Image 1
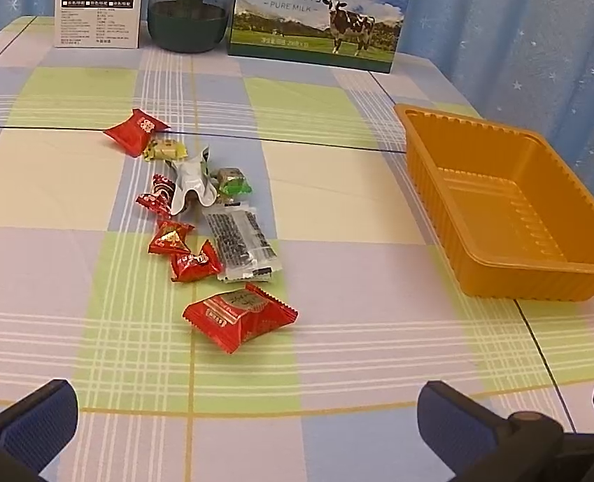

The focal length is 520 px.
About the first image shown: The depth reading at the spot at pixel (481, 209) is 57.0 centimetres.
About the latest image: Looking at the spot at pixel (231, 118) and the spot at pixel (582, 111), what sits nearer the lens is the spot at pixel (231, 118).
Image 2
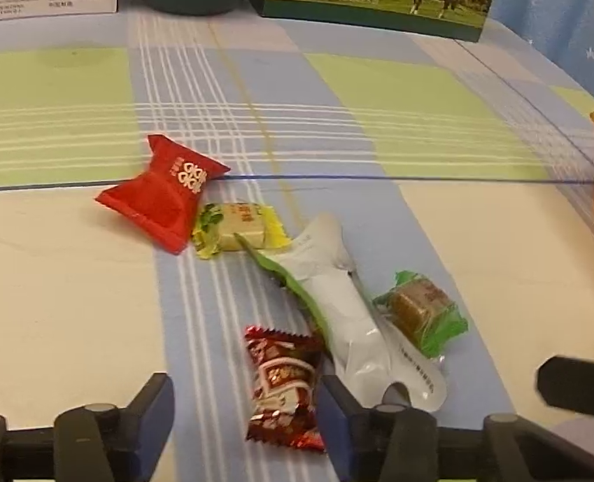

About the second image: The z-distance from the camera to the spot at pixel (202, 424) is 17.9 centimetres.
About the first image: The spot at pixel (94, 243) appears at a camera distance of 40.9 centimetres.
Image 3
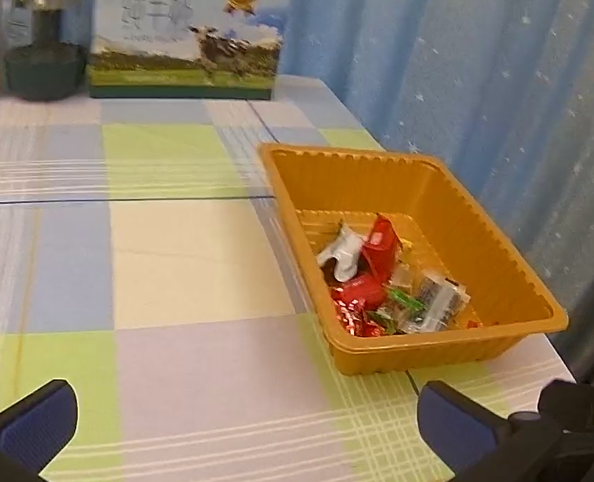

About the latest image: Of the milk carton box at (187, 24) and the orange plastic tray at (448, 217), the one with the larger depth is the milk carton box.
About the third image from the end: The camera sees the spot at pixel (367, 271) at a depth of 45.0 centimetres.
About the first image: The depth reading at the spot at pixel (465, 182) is 60.8 centimetres.
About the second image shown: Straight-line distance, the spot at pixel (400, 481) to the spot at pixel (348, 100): 33.9 centimetres.
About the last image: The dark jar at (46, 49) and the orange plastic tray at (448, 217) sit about 56.9 centimetres from each other.
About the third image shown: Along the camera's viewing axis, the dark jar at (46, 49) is 63.6 centimetres out.
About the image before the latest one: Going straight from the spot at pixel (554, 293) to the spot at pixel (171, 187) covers 21.7 centimetres.
